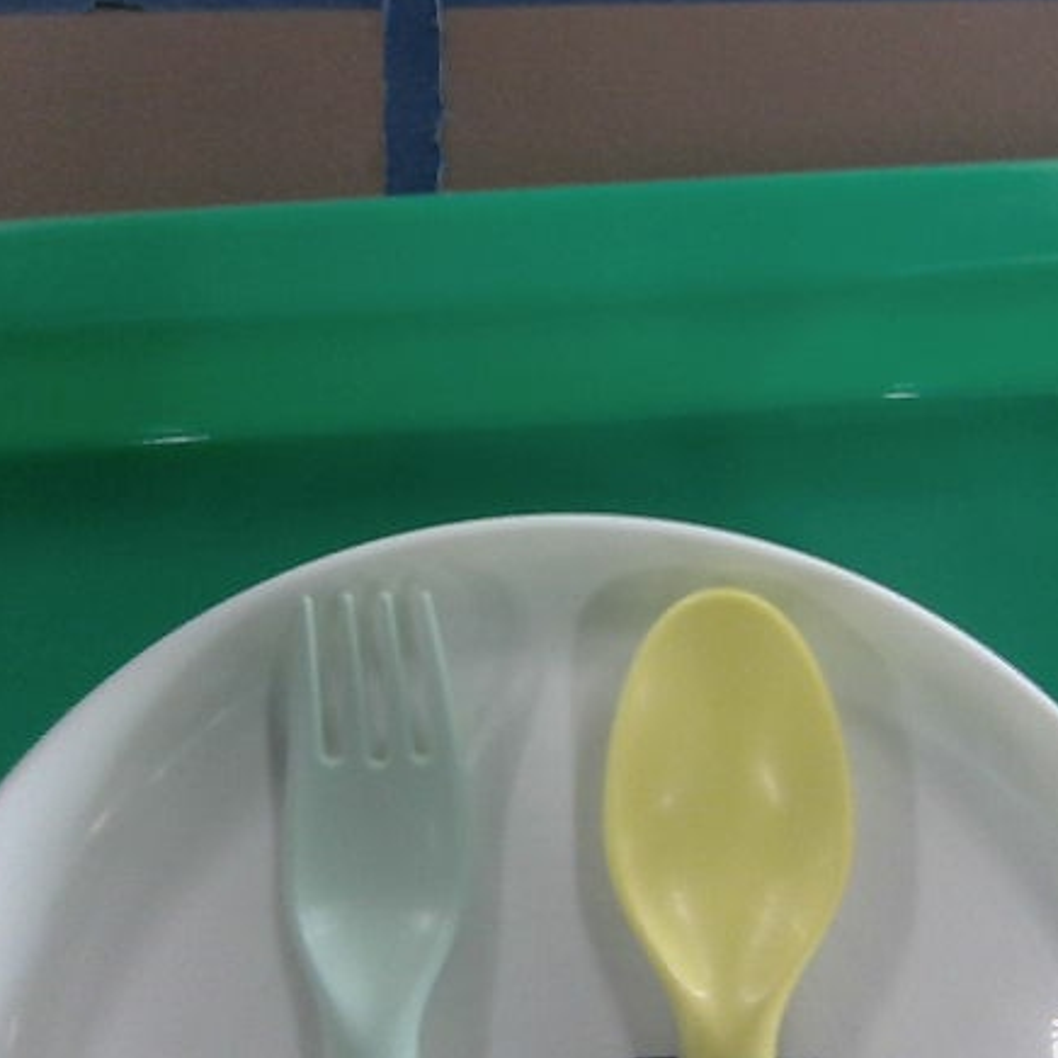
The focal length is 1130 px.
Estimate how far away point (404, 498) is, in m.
0.17
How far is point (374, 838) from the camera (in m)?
0.16
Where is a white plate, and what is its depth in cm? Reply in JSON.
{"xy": [1027, 947], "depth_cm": 16.2}
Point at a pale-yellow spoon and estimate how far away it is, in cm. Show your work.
Location: (726, 770)
Endpoints: (605, 844), (850, 844)
Apparent size = 850 − 605 = 245 px
True size ≈ 3.3 cm
Distance = focal length × true size ÷ apparent size = 1130 × 3.3 ÷ 245 = 15.2 cm
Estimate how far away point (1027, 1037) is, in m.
0.16
